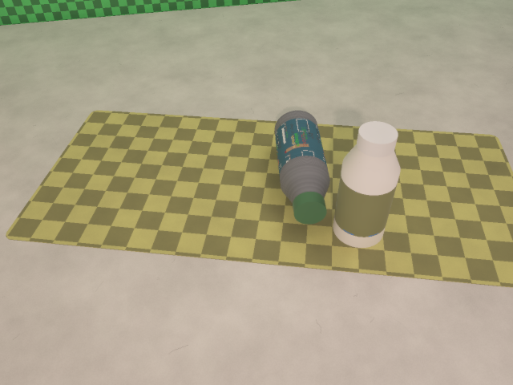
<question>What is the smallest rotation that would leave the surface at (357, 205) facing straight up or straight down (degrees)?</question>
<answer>90</answer>
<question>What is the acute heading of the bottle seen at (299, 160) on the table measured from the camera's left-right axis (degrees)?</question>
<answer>88</answer>
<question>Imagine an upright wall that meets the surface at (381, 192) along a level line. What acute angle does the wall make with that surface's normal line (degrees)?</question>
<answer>90</answer>
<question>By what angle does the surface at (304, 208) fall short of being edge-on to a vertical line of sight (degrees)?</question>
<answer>0</answer>
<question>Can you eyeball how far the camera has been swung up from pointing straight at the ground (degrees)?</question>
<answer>46</answer>
